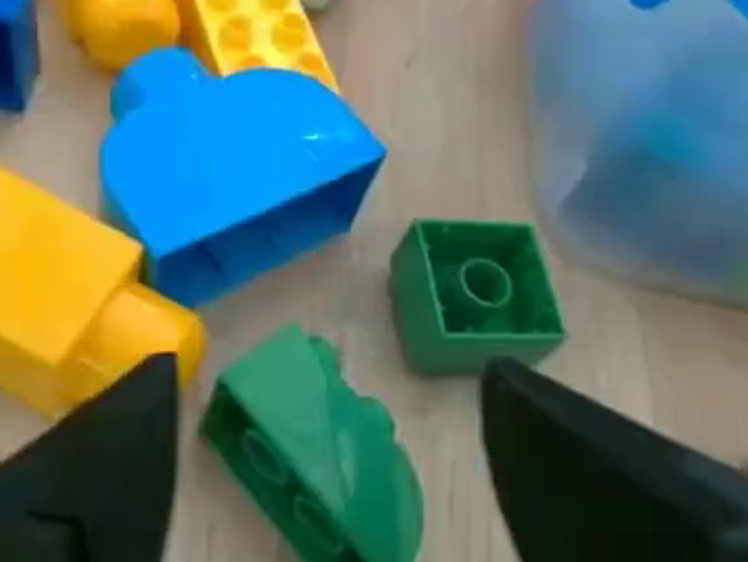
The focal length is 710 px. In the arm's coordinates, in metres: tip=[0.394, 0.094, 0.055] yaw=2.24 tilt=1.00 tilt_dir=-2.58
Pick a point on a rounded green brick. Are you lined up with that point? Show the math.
Rounded green brick: pixel (319, 457)
Where the gripper would land, going straight down: (309, 437)
Error right in the picture ≈ 0.002 m
Error up in the picture ≈ -0.004 m
Picture right, in the arm's axes = (cos(yaw), sin(yaw)) = (cos(2.24), sin(2.24)) = (-0.620, 0.784)
Picture up, in the arm's axes = (-sin(yaw), cos(yaw)) = (-0.784, -0.620)
Move = error right * picture right + error up * picture up = 0.002 * (-0.620, 0.784) + (-0.004) * (-0.784, -0.620) = (0.002, 0.004) m
Target = tip + move = (0.394, 0.094) + (0.002, 0.004) = (0.396, 0.098) m
Distance to move = sqrt(0.002^2 + 0.004^2) = 0.004 m
Lined up (within 0.02 m)? 0.004 < 0.02, so yes
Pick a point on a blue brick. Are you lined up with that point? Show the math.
Blue brick: pixel (231, 161)
Where the gripper would land, going straight down: (309, 437)
Error right in the picture ≈ -0.017 m
Error up in the picture ≈ 0.059 m
Picture right, in the arm's axes = (cos(yaw), sin(yaw)) = (cos(2.24), sin(2.24)) = (-0.620, 0.784)
Picture up, in the arm's axes = (-sin(yaw), cos(yaw)) = (-0.784, -0.620)
Move = error right * picture right + error up * picture up = -0.017 * (-0.620, 0.784) + 0.059 * (-0.784, -0.620) = (-0.036, -0.050) m
Target = tip + move = (0.394, 0.094) + (-0.036, -0.050) = (0.358, 0.044) m
Distance to move = sqrt((-0.036)^2 + (-0.050)^2) = 0.062 m
Lined up (within 0.02 m)? 0.062 >= 0.02, so no
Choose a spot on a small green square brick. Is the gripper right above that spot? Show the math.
Small green square brick: pixel (479, 286)
Where the gripper would land, going straight down: (309, 437)
Error right in the picture ≈ 0.045 m
Error up in the picture ≈ 0.045 m
Picture right, in the arm's axes = (cos(yaw), sin(yaw)) = (cos(2.24), sin(2.24)) = (-0.620, 0.784)
Picture up, in the arm's axes = (-sin(yaw), cos(yaw)) = (-0.784, -0.620)
Move = error right * picture right + error up * picture up = 0.045 * (-0.620, 0.784) + 0.045 * (-0.784, -0.620) = (-0.063, 0.007) m
Target = tip + move = (0.394, 0.094) + (-0.063, 0.007) = (0.331, 0.101) m
Distance to move = sqrt((-0.063)^2 + 0.007^2) = 0.063 m
Lined up (within 0.02 m)? 0.063 >= 0.02, so no
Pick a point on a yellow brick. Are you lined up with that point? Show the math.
Yellow brick: pixel (23, 293)
Where the gripper would land, going straight down: (309, 437)
Error right in the picture ≈ -0.054 m
Error up in the picture ≈ 0.024 m
Picture right, in the arm's axes = (cos(yaw), sin(yaw)) = (cos(2.24), sin(2.24)) = (-0.620, 0.784)
Picture up, in the arm's axes = (-sin(yaw), cos(yaw)) = (-0.784, -0.620)
Move = error right * picture right + error up * picture up = -0.054 * (-0.620, 0.784) + 0.024 * (-0.784, -0.620) = (0.015, -0.057) m
Target = tip + move = (0.394, 0.094) + (0.015, -0.057) = (0.409, 0.037) m
Distance to move = sqrt(0.015^2 + (-0.057)^2) = 0.059 m
Lined up (within 0.02 m)? 0.059 >= 0.02, so no
